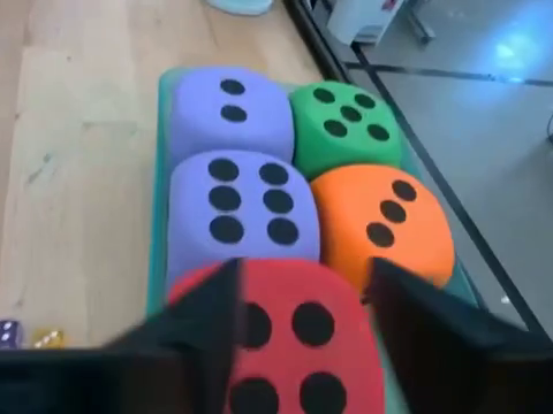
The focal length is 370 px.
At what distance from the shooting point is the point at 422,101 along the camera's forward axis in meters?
2.04

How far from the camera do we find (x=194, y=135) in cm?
21.4

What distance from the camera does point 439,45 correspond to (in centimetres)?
251.0

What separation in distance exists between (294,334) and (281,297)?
1.2 cm

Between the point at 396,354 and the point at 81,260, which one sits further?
the point at 81,260

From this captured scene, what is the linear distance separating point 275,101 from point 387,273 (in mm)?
179

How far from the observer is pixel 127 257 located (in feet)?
0.80

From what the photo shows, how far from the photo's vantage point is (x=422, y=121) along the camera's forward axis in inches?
75.96

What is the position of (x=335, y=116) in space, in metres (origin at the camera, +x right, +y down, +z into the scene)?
(0.040, -0.061, 0.255)

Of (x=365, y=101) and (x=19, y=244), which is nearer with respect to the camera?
(x=19, y=244)

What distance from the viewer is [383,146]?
250 mm

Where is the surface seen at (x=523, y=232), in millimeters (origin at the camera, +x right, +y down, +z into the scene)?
(1074, 113, 1626)

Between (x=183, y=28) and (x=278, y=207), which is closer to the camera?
(x=278, y=207)

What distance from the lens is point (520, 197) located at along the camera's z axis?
5.822ft

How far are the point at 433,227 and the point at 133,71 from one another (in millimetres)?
297

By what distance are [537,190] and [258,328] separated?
216.0cm

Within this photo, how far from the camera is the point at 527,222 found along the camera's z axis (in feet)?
5.49
